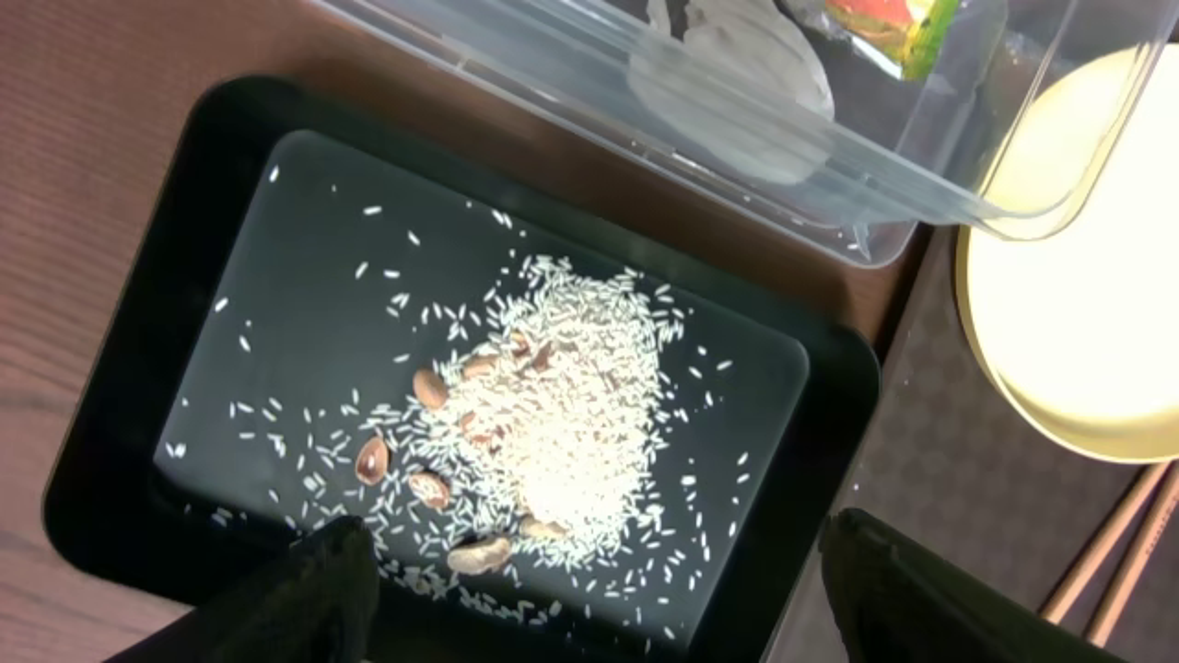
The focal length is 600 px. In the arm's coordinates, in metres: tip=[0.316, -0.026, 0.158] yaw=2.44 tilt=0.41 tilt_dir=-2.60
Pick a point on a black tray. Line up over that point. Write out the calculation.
Black tray: at (129, 527)
Spot straight below the gripper: (538, 383)
Gap right in the picture: about -0.163 m
Gap up in the picture: about -0.055 m
Picture right, in the arm's axes = (cos(yaw), sin(yaw)) = (cos(2.44), sin(2.44)) = (-0.764, 0.645)
Picture up, in the arm's axes = (-sin(yaw), cos(yaw)) = (-0.645, -0.764)
Move = gap right * picture right + gap up * picture up = -0.163 * (-0.764, 0.645) + (-0.055) * (-0.645, -0.764) = (0.160, -0.063) m
Target = tip + move = (0.316, -0.026) + (0.160, -0.063) = (0.476, -0.089) m
Length of the move = sqrt(0.160^2 + (-0.063)^2) = 0.172 m
Lined up to begin with (within 0.02 m)? 0.172 >= 0.02, so no
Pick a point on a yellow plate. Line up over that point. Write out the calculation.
Yellow plate: at (1065, 295)
Spot straight below the gripper: (538, 383)
Gap right in the picture: about 0.250 m
Gap up in the picture: about 0.039 m
Picture right, in the arm's axes = (cos(yaw), sin(yaw)) = (cos(2.44), sin(2.44)) = (-0.764, 0.645)
Picture up, in the arm's axes = (-sin(yaw), cos(yaw)) = (-0.645, -0.764)
Move = gap right * picture right + gap up * picture up = 0.250 * (-0.764, 0.645) + 0.039 * (-0.645, -0.764) = (-0.216, 0.131) m
Target = tip + move = (0.316, -0.026) + (-0.216, 0.131) = (0.100, 0.105) m
Length of the move = sqrt((-0.216)^2 + 0.131^2) = 0.253 m
Lined up to begin with (within 0.02 m)? 0.253 >= 0.02, so no
